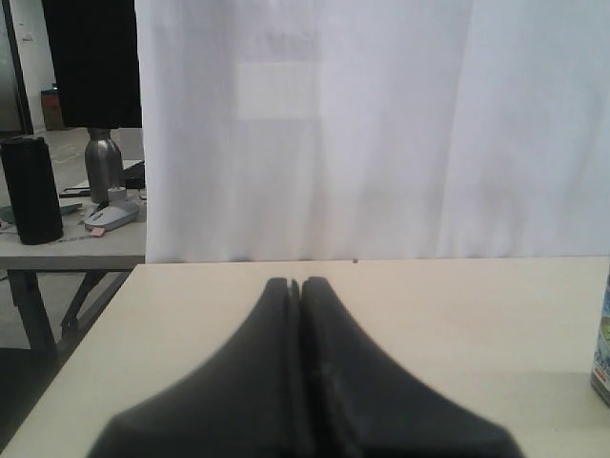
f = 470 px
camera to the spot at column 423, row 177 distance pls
70.0 cm

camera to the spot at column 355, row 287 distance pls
65.9 cm

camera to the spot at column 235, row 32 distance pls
62.2 cm

